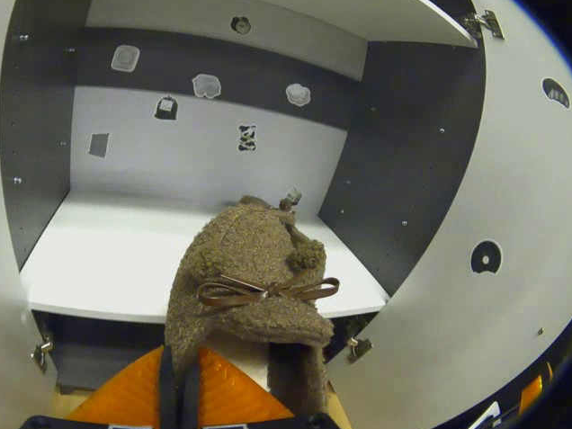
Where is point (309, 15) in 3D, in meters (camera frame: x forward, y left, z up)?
(0.406, -0.088, 0.394)

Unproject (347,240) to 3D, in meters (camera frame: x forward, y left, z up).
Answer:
(0.570, -0.126, -0.057)

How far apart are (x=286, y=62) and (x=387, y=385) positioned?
61.1 centimetres

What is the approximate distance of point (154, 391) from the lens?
7.8cm

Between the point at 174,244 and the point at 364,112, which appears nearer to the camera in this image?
the point at 174,244

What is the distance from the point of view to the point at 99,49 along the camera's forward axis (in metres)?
0.30

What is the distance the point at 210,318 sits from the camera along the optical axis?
4.72 inches

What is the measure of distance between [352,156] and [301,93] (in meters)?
0.17

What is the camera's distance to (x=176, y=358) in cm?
10.8

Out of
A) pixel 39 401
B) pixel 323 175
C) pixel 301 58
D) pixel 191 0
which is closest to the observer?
pixel 39 401

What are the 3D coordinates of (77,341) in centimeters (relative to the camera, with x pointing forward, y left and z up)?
(32.8, 31.0, -24.1)

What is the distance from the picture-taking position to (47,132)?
246mm

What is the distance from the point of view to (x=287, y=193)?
597 millimetres

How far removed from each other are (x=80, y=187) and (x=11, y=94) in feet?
1.01

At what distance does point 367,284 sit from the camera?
1.525 feet

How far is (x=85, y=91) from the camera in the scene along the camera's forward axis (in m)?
0.32

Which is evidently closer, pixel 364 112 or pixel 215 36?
pixel 215 36

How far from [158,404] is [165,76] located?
46.0 cm

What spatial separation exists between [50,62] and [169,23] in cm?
20.7

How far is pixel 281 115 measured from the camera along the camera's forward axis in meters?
0.49

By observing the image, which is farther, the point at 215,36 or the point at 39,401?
the point at 215,36

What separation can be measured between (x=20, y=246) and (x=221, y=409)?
0.29 m

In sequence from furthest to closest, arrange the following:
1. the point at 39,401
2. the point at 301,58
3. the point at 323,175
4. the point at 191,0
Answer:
1. the point at 323,175
2. the point at 301,58
3. the point at 191,0
4. the point at 39,401
